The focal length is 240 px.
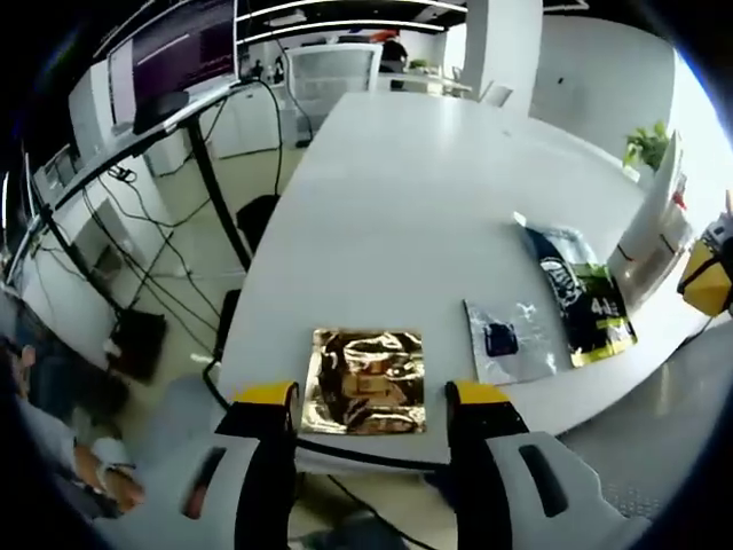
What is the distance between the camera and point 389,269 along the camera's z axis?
0.569 ft

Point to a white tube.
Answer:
(647,242)

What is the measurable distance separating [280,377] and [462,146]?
413 millimetres

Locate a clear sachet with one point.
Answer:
(511, 340)

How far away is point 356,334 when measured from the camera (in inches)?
5.58

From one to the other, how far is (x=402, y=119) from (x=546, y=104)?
335.1cm

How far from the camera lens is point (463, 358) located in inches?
5.14

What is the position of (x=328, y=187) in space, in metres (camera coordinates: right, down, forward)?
(-0.047, -0.094, 0.249)

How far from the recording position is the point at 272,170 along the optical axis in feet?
6.358

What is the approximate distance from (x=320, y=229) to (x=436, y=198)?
4.79 inches

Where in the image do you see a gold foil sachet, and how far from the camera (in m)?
(367, 380), 0.123 m

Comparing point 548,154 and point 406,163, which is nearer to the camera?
point 406,163

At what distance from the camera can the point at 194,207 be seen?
161.4cm

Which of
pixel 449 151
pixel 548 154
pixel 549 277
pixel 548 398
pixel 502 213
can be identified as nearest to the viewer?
pixel 548 398

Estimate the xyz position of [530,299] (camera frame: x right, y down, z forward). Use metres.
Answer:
(0.120, 0.019, 0.154)

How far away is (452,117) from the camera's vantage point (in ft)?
1.675

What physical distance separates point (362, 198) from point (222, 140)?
2.823 m

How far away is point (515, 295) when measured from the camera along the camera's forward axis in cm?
15.7

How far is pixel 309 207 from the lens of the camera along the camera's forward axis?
0.224 meters

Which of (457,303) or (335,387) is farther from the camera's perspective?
(457,303)

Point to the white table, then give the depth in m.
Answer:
[425, 183], 0.254 m

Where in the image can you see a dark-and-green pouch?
(582,298)
